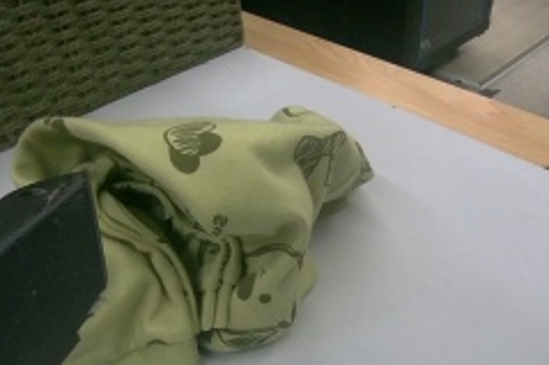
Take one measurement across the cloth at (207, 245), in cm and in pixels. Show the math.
Physical span: about 12.0 cm
Opposite edges: (181, 119), (229, 350)
Span in the image = sqrt((229 - 181)^2 + (350 - 119)^2) = 236 px
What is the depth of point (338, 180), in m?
0.287
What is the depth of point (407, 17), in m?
1.572
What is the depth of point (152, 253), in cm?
24.8
